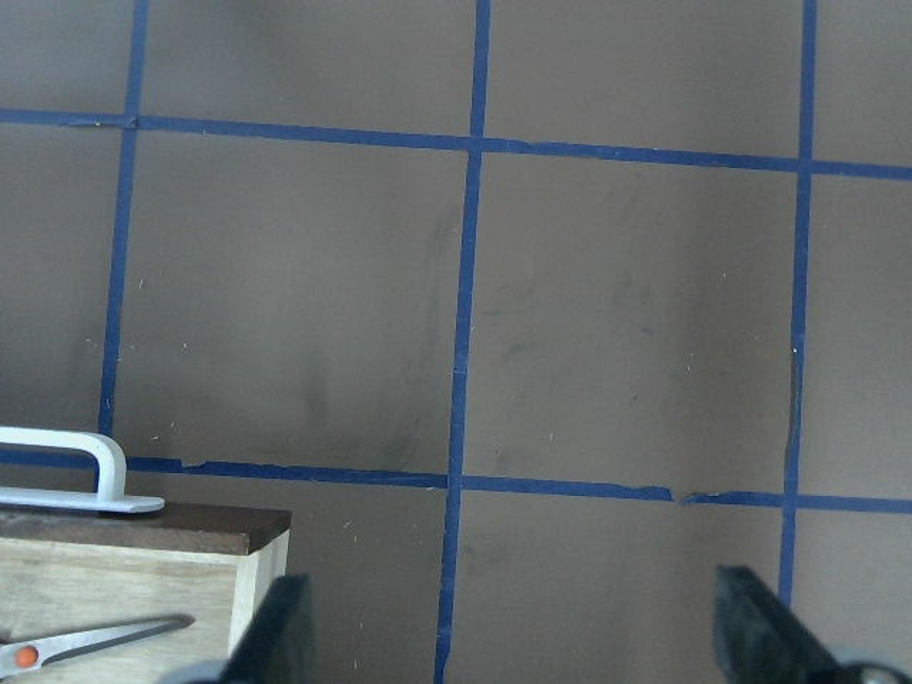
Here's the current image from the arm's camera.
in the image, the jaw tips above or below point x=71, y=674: Above.
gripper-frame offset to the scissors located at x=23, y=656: 9.1 inches left, 4.6 inches down, 6.1 inches forward.
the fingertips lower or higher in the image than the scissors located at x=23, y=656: Higher.
